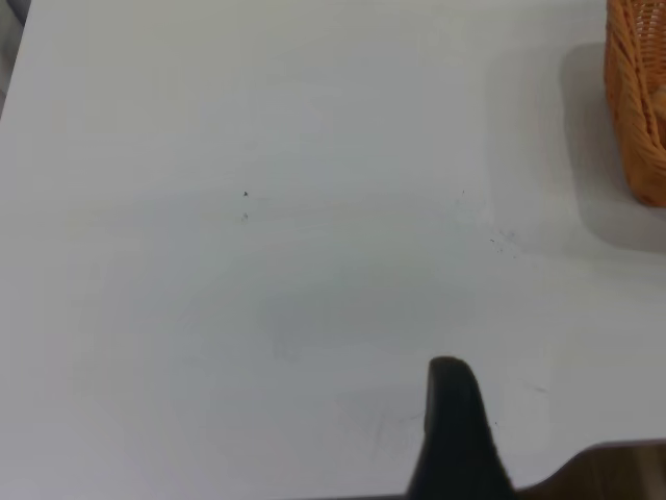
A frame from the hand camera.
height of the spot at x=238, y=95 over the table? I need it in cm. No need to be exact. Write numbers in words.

Zero centimetres.

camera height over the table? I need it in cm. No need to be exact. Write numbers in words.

Forty-two centimetres.

